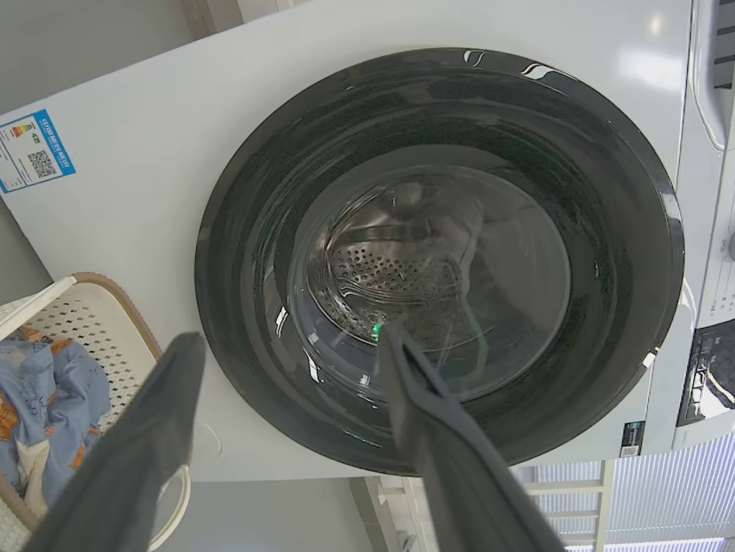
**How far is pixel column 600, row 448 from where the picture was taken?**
I'd estimate 23.1 inches.

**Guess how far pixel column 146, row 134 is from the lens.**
Approximately 15.2 inches.

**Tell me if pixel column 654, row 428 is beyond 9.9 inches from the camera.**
yes

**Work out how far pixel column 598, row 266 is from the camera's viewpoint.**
About 17.1 inches.

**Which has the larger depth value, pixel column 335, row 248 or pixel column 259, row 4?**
Pixel column 259, row 4 is more distant.

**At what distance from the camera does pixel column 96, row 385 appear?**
Approximately 18.1 inches.

